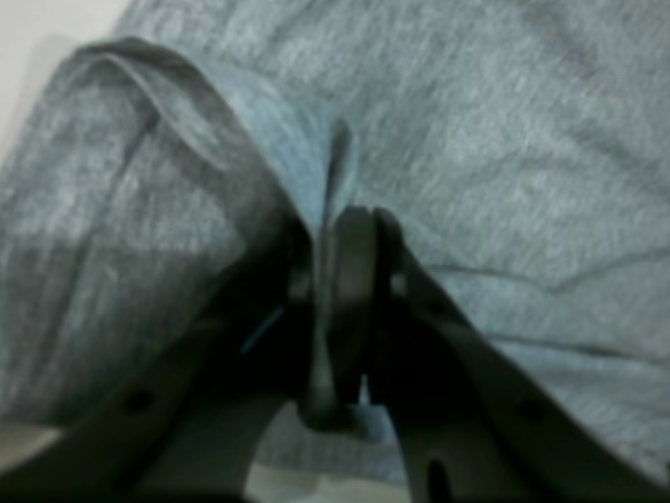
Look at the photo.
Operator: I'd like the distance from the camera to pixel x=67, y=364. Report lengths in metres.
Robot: About 0.115m.
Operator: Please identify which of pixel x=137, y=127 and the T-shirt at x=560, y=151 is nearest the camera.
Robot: Pixel x=137, y=127.
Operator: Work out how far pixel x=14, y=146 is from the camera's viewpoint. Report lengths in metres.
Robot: About 0.106m.
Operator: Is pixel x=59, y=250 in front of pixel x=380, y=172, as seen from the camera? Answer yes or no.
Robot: Yes.
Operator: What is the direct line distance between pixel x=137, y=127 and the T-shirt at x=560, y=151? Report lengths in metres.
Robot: About 0.158m.
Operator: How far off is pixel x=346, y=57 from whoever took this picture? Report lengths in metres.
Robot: About 0.137m.
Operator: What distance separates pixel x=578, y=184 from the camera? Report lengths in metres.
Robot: About 0.195m.
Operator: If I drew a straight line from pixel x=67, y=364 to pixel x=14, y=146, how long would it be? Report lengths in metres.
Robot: About 0.053m.
